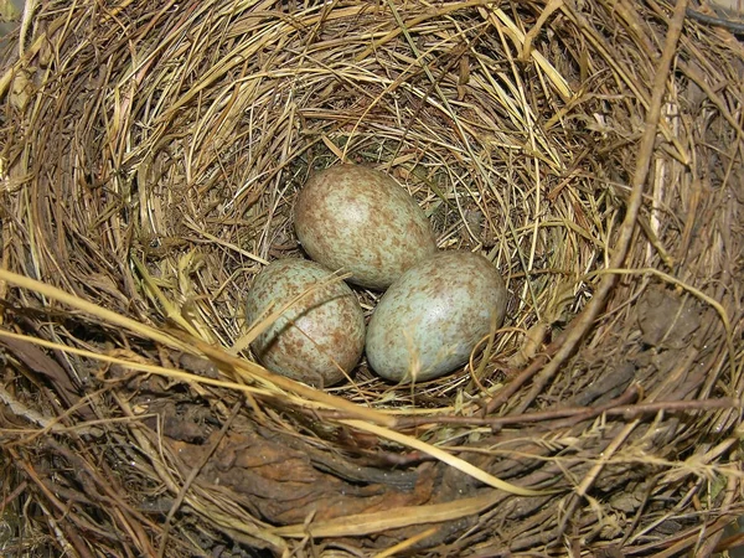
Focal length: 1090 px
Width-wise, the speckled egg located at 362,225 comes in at 2.1 cm.
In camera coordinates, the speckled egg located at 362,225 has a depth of 20.7 cm.
